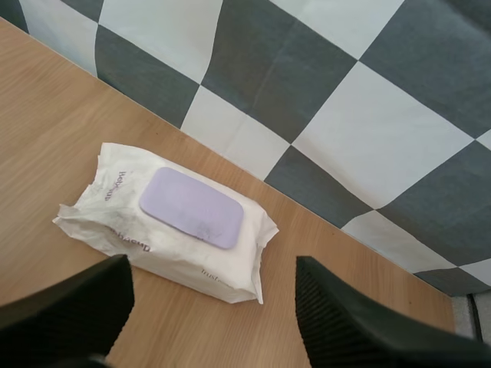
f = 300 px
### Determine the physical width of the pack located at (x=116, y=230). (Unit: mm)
125 millimetres

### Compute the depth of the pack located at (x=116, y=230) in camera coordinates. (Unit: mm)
290 millimetres

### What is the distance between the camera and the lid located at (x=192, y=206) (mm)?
320 millimetres

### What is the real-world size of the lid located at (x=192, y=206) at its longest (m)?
0.110 metres

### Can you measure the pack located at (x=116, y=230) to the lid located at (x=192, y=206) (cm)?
7.8 centimetres

